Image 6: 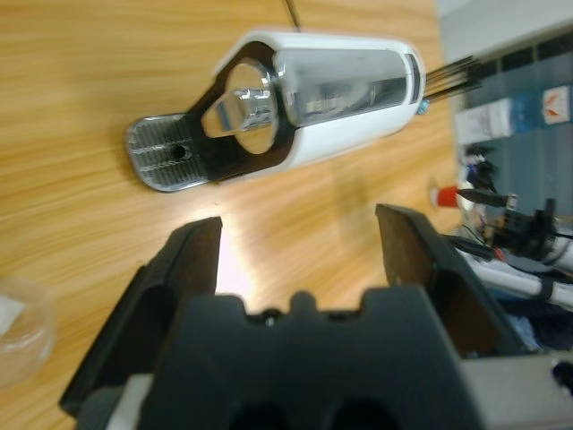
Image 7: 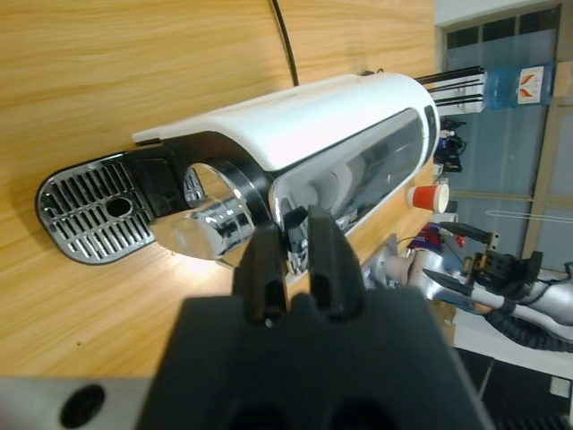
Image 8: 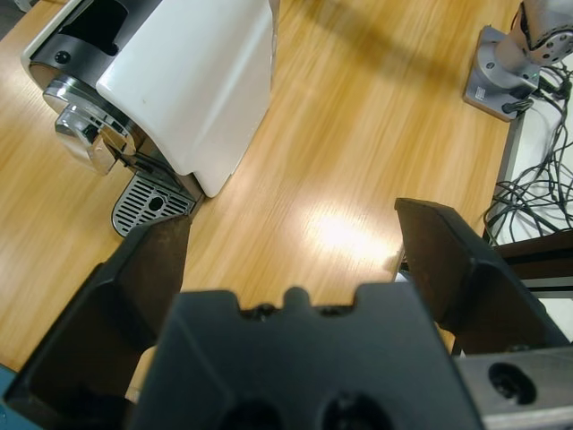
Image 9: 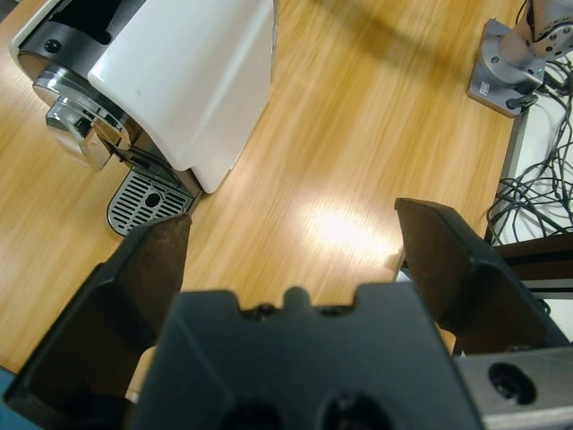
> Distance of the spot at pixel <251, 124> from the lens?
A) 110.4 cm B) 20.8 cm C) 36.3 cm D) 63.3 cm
C) 36.3 cm
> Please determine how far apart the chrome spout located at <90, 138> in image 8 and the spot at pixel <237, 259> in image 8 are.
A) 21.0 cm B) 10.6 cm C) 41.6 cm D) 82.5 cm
A) 21.0 cm
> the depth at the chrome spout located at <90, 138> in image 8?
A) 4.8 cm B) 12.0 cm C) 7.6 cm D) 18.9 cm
D) 18.9 cm
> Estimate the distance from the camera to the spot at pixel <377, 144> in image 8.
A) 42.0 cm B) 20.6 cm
A) 42.0 cm
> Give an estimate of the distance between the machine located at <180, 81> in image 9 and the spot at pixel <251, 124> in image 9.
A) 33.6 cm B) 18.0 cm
B) 18.0 cm
